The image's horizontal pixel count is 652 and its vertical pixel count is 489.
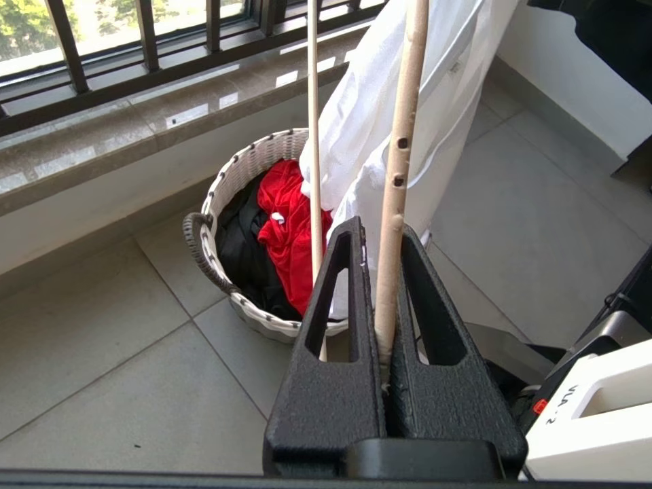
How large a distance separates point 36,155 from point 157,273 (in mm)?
331

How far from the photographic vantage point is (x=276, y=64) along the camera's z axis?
968 mm

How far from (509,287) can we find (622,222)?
524 mm

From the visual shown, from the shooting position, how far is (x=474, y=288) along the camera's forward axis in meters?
1.10

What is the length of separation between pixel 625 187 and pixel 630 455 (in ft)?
4.51

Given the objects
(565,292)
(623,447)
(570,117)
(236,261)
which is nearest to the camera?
(623,447)

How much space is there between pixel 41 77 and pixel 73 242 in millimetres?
305

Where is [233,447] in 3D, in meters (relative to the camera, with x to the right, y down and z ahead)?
(-0.172, 0.379, 0.814)

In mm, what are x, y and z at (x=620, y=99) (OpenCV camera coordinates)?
(873, -430, 1290)

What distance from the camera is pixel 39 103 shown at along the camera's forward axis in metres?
0.71

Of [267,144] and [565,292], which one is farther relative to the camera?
[565,292]

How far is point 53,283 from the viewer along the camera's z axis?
2.939ft

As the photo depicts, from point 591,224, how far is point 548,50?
0.56m

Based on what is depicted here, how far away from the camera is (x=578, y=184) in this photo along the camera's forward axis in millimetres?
1392

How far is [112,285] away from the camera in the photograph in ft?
3.02

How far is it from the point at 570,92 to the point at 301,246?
1177 mm

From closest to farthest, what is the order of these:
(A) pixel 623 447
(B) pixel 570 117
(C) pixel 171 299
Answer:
(A) pixel 623 447 < (C) pixel 171 299 < (B) pixel 570 117

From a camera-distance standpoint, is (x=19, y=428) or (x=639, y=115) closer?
(x=19, y=428)

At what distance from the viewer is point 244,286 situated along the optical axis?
0.70 m

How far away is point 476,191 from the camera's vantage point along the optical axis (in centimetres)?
128.1

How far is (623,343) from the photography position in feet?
1.75

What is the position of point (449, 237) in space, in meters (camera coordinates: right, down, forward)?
(0.330, -0.019, 1.174)

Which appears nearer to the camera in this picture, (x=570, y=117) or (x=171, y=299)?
(x=171, y=299)
